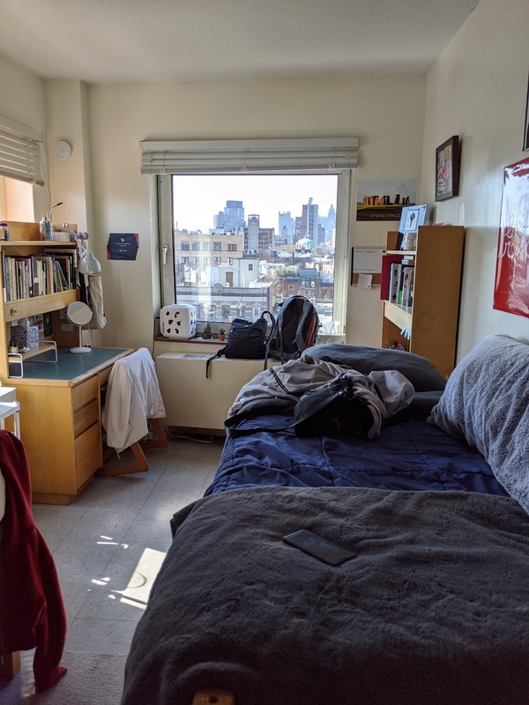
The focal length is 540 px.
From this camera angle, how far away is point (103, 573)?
93.4 inches

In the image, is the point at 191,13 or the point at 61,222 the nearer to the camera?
the point at 191,13

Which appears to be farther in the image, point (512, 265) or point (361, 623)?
point (512, 265)

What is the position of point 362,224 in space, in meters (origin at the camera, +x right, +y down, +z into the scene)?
(0.67, -0.87, 3.66)

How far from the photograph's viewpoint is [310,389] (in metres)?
2.12

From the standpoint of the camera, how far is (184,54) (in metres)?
3.11

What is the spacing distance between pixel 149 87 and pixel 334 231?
1.61m

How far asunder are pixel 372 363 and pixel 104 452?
2.00m

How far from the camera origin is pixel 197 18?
2617 millimetres

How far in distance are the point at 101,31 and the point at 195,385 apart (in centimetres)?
219

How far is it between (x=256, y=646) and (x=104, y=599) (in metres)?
1.62

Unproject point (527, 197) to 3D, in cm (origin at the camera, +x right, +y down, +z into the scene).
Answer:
(89, -53, 183)

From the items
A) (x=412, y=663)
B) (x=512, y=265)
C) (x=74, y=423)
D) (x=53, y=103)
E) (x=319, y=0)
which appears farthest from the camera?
(x=53, y=103)

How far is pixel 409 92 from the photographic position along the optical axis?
3.48 metres

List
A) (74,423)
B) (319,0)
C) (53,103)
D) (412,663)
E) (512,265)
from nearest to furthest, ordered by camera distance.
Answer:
(412,663) < (512,265) < (319,0) < (74,423) < (53,103)

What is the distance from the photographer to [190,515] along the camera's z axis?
1.25m

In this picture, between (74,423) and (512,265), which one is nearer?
(512,265)

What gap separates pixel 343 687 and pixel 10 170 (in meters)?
3.37

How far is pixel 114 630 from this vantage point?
6.64ft

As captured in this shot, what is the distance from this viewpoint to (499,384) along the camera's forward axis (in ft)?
5.11

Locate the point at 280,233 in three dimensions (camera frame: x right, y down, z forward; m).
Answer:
(0.12, -0.87, 3.90)

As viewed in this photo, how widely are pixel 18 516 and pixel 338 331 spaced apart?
266 cm

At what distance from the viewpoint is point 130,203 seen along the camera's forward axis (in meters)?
3.85
